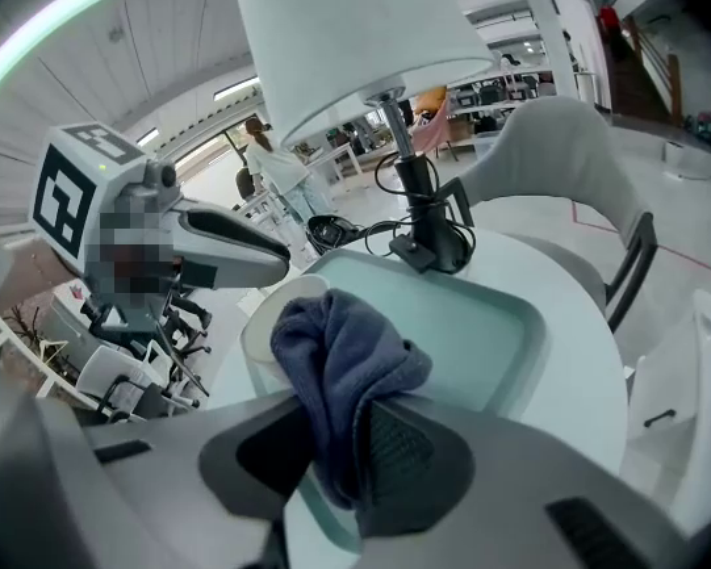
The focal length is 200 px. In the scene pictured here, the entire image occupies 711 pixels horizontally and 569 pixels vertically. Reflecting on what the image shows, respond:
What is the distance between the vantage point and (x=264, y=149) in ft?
5.479

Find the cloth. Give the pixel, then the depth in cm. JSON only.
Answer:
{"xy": [337, 344], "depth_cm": 9.5}

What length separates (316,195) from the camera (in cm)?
216.0

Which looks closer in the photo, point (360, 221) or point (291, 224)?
point (360, 221)

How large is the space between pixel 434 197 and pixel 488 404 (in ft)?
0.649

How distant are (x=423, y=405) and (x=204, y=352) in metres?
2.325

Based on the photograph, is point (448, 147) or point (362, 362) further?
point (448, 147)

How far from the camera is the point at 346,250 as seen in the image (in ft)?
1.160

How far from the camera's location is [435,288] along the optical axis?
0.732 feet

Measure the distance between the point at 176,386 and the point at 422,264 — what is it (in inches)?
83.57

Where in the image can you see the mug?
(266, 321)

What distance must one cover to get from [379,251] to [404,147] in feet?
0.559

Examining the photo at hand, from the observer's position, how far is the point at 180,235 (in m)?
0.097

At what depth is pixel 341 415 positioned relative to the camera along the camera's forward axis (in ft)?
0.274

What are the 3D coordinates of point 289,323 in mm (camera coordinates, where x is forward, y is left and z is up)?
(100, 35, -21)

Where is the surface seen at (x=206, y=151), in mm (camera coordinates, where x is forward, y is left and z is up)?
(2955, 2932, 2737)

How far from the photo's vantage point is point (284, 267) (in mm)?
143

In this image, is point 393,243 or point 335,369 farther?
point 393,243

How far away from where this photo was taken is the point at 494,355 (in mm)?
144
